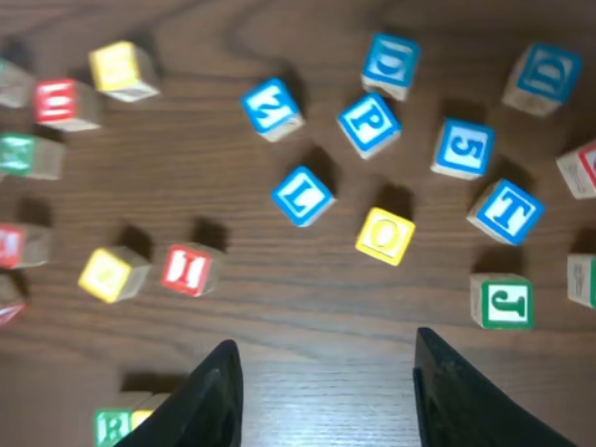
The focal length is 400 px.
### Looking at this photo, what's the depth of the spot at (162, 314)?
31.8 centimeters

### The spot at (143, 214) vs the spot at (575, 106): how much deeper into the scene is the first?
6.0 centimeters

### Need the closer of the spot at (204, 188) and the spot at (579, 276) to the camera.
The spot at (579, 276)

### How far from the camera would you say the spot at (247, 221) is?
30.5 centimeters

